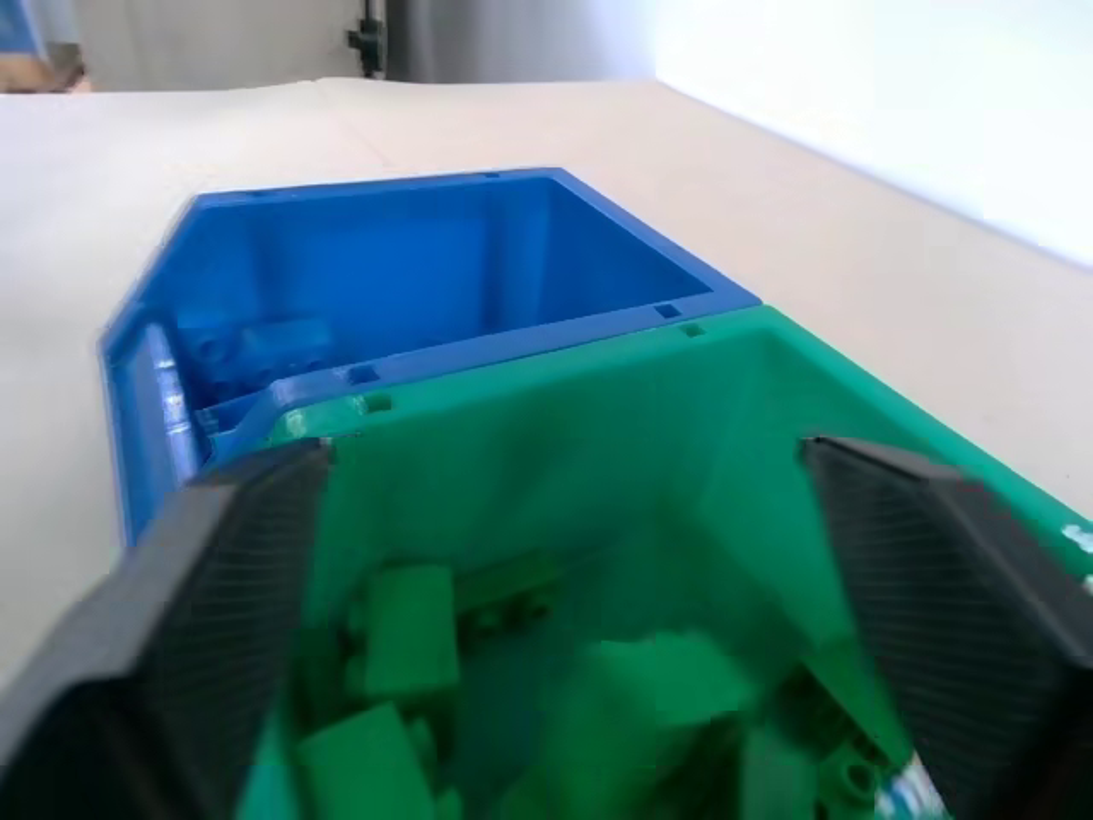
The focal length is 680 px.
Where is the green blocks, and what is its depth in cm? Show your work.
Position in the image: (403, 632)
Endpoints: (352, 656), (458, 656)
Apparent size = 458 − 352 = 106 px
Real size ≈ 2.4 cm
Depth = focal length × real size / apparent size = 680 × 2.4 / 106 = 15.4 cm
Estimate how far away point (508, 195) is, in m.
0.263
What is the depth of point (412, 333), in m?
0.278
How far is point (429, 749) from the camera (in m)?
0.136
